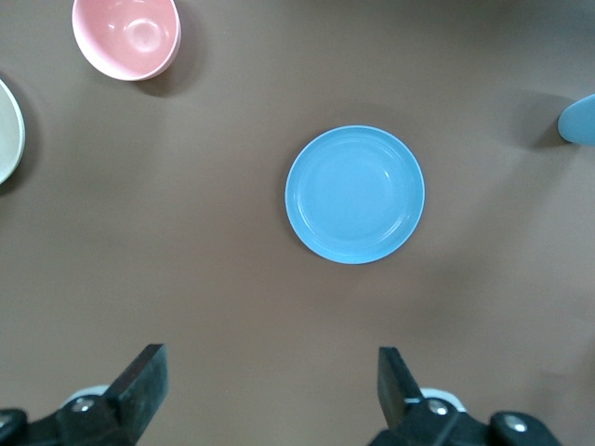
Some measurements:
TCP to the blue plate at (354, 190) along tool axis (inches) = 14.8
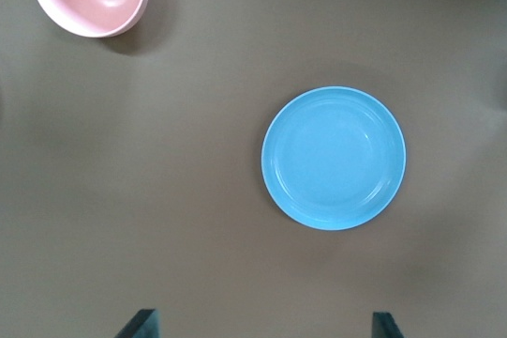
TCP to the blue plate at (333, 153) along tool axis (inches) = 14.3
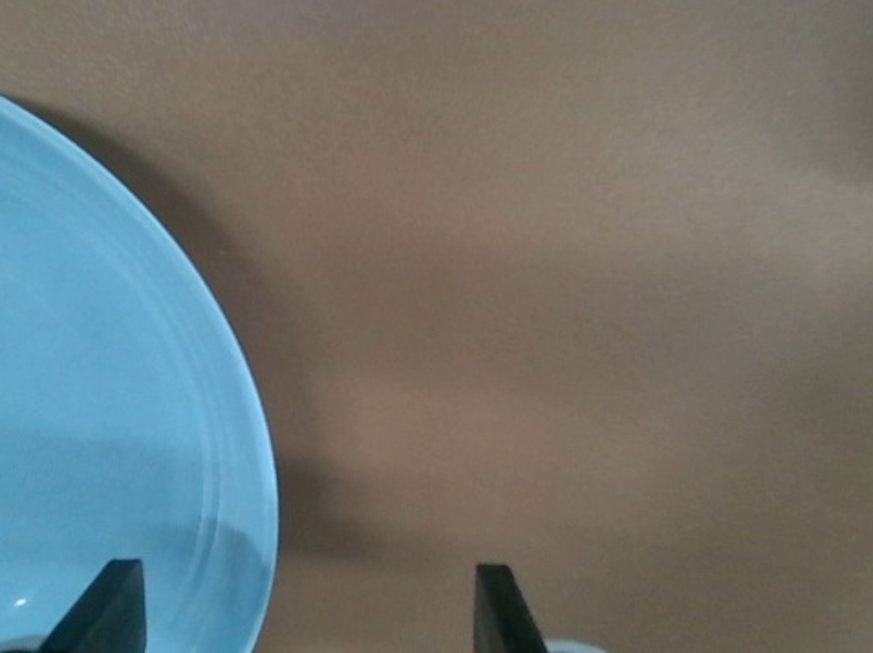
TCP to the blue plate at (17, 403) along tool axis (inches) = 0.6
